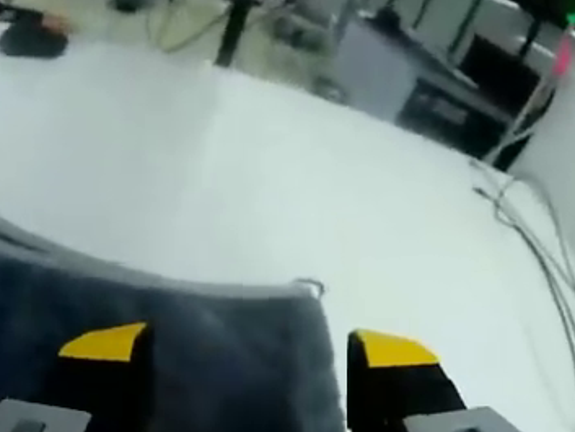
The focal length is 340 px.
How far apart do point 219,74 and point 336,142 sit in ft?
0.636

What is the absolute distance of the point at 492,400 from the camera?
0.235 m

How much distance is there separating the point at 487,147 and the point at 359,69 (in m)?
1.134

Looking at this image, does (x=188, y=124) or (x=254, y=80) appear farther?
(x=254, y=80)

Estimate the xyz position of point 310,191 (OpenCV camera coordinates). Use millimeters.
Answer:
(23, -24, 339)

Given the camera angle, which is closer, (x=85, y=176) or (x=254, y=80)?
(x=85, y=176)

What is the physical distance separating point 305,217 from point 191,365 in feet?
0.595

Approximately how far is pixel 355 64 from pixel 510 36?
2.025 metres

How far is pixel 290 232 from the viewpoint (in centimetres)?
28.6

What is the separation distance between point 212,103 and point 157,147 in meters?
0.126

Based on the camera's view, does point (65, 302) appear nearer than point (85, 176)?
Yes

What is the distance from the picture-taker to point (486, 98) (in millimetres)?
1964

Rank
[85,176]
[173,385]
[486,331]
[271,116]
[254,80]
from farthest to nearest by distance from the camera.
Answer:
[254,80]
[271,116]
[486,331]
[85,176]
[173,385]

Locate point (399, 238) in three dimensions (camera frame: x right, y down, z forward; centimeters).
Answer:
(11.7, 2.5, 34.6)

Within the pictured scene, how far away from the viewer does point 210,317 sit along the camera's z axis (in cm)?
17.5

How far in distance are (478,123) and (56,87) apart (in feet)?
8.002

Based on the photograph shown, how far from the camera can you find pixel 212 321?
0.173 meters

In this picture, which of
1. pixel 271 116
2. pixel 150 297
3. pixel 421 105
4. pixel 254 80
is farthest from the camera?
pixel 421 105

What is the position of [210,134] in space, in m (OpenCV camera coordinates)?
(-0.077, -0.083, 0.339)

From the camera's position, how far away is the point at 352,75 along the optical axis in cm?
232.8

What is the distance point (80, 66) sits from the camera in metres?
0.332

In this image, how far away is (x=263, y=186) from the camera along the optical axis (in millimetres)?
312

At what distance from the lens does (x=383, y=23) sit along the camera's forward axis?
7.479 feet
